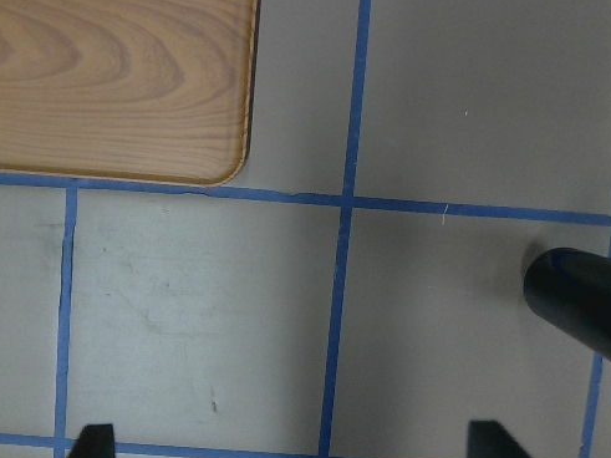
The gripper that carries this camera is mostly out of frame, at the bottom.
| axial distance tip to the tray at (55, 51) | 35.0 centimeters |
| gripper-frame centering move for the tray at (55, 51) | left by 17.4 centimeters / up by 16.9 centimeters |
